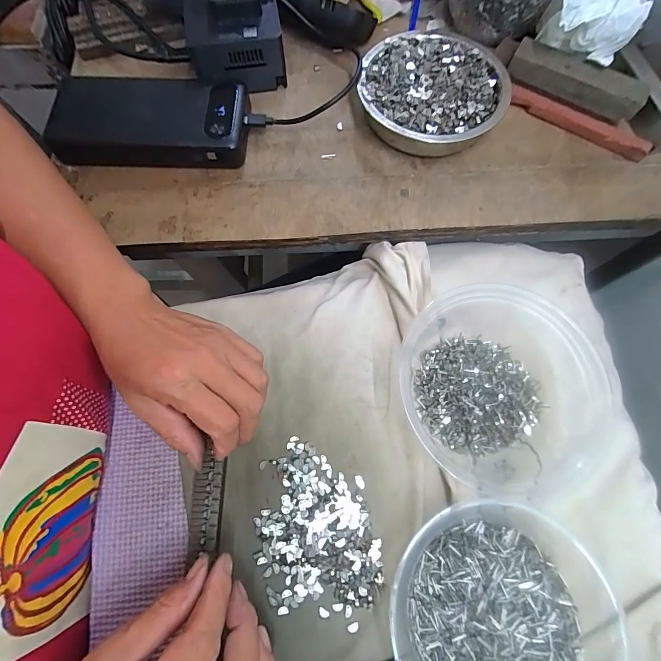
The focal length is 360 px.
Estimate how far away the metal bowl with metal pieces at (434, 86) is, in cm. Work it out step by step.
Edges: (357, 94), (512, 94)
Physical size ≈ 13.0 cm
Apparent size = 512 − 357 = 155 px
Depth = focal length × physical size ÷ apparent size = 360 × 13.0 ÷ 155 = 30.2 cm
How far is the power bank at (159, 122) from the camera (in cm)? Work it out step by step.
Edges: (47, 122), (247, 128)
Physical size ≈ 16.5 cm
Apparent size = √((247 − 47)² + (128 − 122)²) = 200 px
Depth = focal length × physical size ÷ apparent size = 360 × 16.5 ÷ 200 = 29.7 cm
